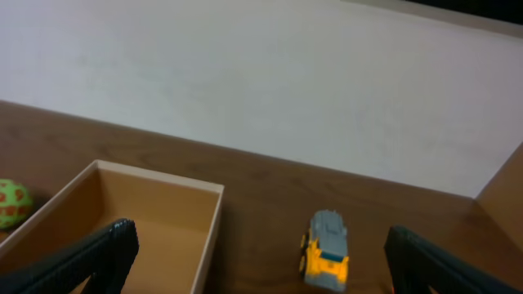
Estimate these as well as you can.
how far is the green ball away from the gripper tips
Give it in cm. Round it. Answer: 41 cm
